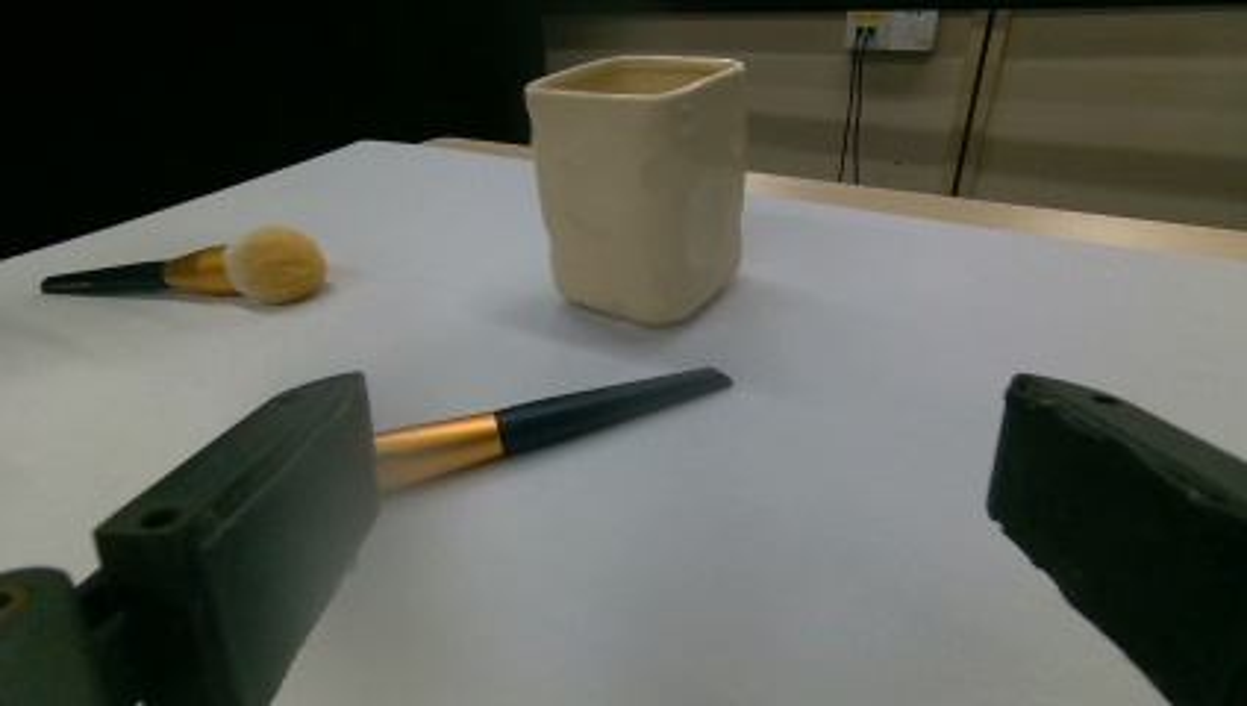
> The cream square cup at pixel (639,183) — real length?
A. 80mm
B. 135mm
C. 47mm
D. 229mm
B
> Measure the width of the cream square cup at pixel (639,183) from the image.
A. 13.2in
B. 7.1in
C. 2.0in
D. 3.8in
D
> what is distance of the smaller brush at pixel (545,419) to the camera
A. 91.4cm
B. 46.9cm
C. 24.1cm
C
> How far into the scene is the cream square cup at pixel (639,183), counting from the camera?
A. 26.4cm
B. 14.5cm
A
